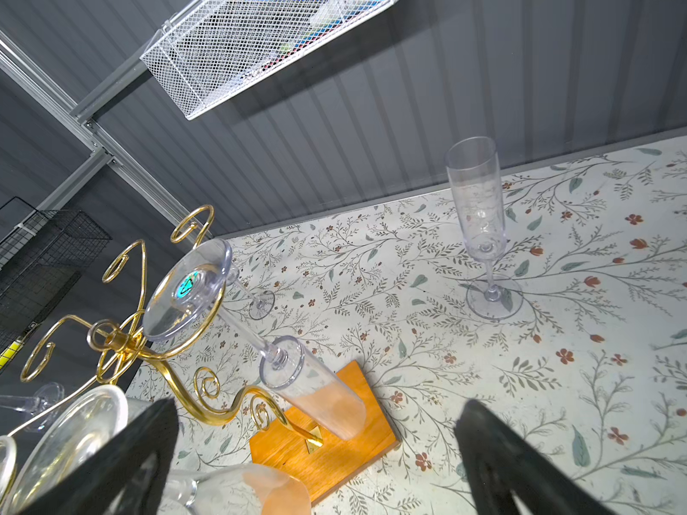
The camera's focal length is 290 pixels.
Operator: Estimate the depth separation of pixel (x=442, y=468) relative to pixel (x=143, y=466). A rough figure will do.
Robot: 29 centimetres.
Operator: Estimate the depth separation of pixel (x=370, y=380) relative to pixel (x=134, y=492). A rough figure will do.
Robot: 38 centimetres.
Operator: Estimate the depth separation of pixel (x=386, y=131) relative to pixel (x=171, y=473). A rough figure will do.
Robot: 41 centimetres.
Operator: Report the depth value at pixel (x=67, y=227). A rough figure will do.
Robot: 63 centimetres.
Operator: I'm wondering how far pixel (x=67, y=227) is from pixel (x=370, y=380). A rough figure will do.
Robot: 76 centimetres.
